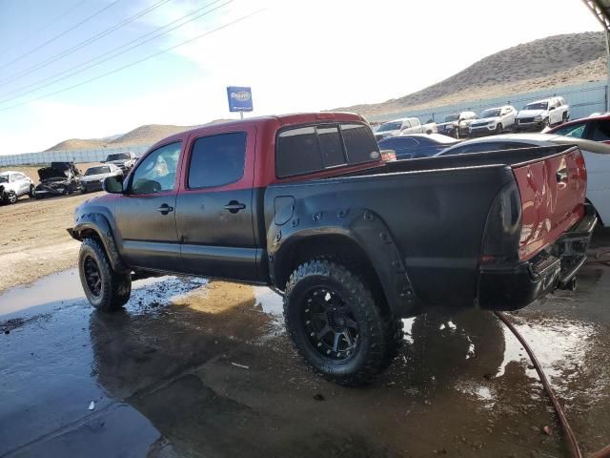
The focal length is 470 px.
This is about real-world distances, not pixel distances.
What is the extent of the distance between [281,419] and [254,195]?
168cm

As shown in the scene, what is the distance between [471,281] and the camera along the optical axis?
2771 mm

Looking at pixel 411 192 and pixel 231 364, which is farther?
pixel 231 364

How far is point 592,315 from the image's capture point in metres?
4.23

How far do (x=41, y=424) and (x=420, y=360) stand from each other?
2.85 meters

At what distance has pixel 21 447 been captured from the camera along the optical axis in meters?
3.11

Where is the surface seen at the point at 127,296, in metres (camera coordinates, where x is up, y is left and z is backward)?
(-0.82, 2.18, -5.78)

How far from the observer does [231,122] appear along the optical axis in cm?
416

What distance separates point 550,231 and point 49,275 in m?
7.85

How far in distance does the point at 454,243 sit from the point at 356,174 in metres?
1.88

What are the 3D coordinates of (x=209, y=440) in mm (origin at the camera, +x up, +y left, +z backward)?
(-1337, 607, -2984)

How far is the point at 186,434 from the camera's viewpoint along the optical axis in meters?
3.07

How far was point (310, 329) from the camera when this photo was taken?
11.7 feet

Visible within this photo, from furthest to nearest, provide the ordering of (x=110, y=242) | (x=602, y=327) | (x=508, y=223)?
(x=110, y=242)
(x=602, y=327)
(x=508, y=223)

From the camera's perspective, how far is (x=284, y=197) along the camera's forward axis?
3.54m

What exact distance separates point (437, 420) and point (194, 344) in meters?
2.44

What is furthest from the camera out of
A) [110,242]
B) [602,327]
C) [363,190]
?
[110,242]

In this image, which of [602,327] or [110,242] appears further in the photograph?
[110,242]

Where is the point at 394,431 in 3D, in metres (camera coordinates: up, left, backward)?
(-1.24, -0.54, -2.88)

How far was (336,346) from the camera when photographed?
11.4 ft

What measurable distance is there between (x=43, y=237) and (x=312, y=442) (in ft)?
38.2

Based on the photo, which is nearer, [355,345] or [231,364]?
[355,345]

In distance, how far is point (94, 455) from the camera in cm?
294
